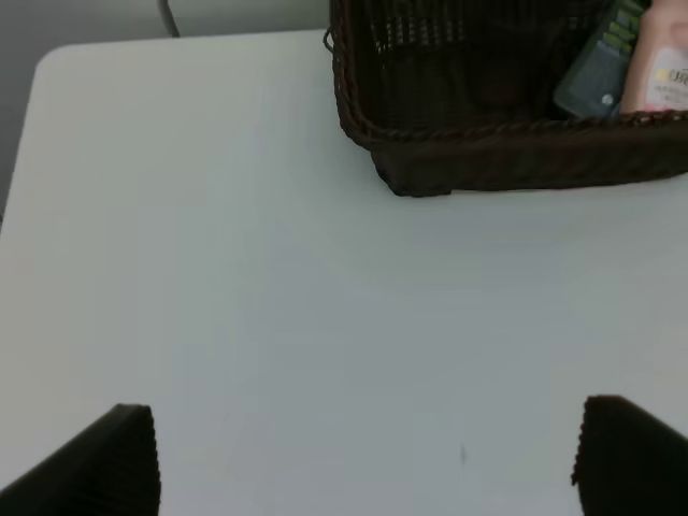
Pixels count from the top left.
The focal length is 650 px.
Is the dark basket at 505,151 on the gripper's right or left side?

right

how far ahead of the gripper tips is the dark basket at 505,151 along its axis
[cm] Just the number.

32.6

